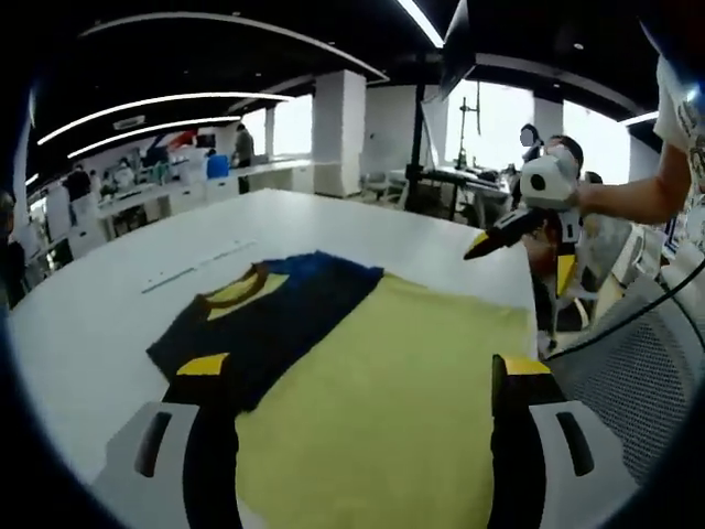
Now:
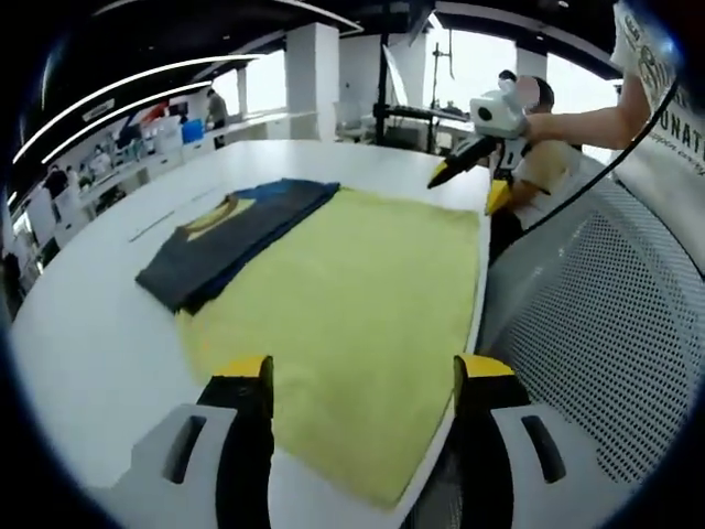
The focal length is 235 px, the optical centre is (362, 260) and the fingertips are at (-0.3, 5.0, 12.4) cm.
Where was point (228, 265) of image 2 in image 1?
[263, 372]
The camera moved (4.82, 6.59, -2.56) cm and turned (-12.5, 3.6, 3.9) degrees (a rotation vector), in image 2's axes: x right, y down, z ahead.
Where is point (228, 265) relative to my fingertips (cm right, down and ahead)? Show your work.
In image 1: (263, 372)
Lens distortion: too large to triangulate
Estimated depth ≈ 23.4 cm
Right of the camera ≈ -15.1 cm
Down from the camera ≈ 0.5 cm
Offset = (right, down, depth) − fingertips = (-15.1, 0.5, 23.4) − (-0.3, 5.0, 12.4) = (-14.8, -4.5, 11.0) cm
Would the fingertips close on that exact spot? no
